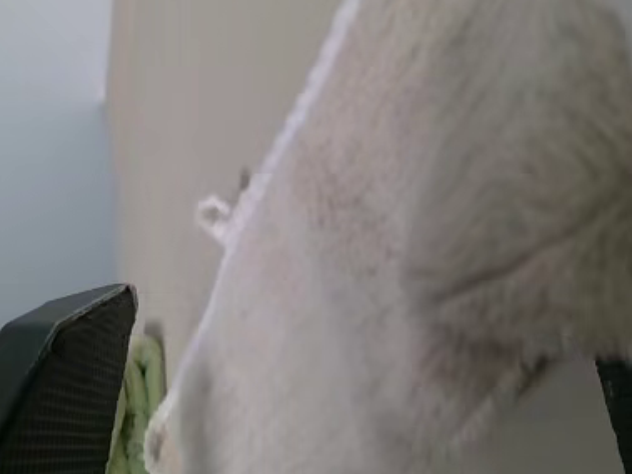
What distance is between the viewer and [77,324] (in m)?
0.08

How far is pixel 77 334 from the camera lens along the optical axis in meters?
0.08

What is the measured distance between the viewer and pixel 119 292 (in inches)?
3.81

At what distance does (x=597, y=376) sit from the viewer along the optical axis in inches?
2.74

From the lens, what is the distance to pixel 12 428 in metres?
0.06

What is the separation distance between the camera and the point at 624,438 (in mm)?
76

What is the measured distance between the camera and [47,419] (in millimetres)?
66
